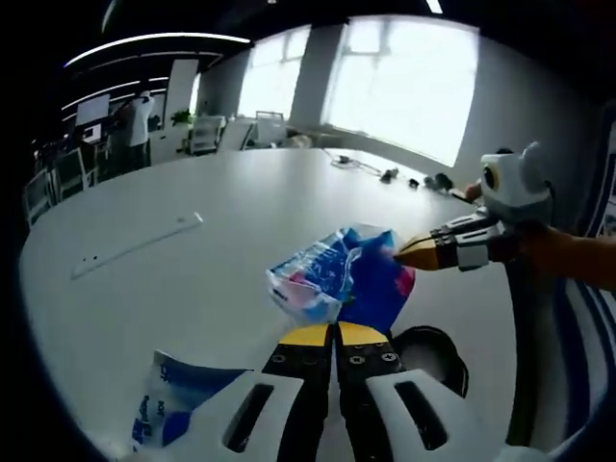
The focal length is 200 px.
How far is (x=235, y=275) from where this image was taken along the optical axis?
24.3 centimetres

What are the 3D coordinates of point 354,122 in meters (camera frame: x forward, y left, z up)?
(2.145, -0.339, 1.359)

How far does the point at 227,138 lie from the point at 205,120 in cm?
173.5

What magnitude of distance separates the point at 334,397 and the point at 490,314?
305 millimetres

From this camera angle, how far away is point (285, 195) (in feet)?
1.610

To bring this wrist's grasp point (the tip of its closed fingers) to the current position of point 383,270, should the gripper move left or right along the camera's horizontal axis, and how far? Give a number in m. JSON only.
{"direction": "right", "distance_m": 0.055}

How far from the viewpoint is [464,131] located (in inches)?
56.02

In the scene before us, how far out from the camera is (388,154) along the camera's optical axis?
6.498 ft

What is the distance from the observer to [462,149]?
1.499m

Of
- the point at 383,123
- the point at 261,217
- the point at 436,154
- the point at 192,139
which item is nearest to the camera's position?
the point at 261,217

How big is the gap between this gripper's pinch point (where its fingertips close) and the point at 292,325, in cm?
9.6

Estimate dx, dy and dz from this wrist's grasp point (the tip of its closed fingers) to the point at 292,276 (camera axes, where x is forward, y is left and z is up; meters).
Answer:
(0.024, 0.023, 0.020)

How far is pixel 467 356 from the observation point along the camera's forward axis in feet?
0.602

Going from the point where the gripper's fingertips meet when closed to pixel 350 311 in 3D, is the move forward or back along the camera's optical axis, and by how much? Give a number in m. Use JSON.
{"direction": "forward", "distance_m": 0.022}

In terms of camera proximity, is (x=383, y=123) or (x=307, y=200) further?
(x=383, y=123)

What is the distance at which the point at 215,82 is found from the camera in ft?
11.310

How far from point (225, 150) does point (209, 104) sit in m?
4.361

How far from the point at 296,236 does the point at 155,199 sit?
376 mm

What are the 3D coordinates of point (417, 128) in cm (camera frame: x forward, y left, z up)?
(174.5, -94.4, 112.1)

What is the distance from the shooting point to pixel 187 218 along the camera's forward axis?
1.069 ft

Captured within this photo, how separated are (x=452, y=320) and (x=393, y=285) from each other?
161mm

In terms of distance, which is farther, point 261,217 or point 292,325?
point 261,217

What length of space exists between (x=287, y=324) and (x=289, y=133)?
2.380 meters

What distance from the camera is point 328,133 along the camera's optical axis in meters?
2.284

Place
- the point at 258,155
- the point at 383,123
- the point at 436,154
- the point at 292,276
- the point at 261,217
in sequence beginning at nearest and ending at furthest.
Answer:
the point at 292,276
the point at 261,217
the point at 258,155
the point at 436,154
the point at 383,123

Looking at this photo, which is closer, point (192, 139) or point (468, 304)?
point (468, 304)

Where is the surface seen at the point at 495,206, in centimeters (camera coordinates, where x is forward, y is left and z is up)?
(15.4, -17.4, 3.1)
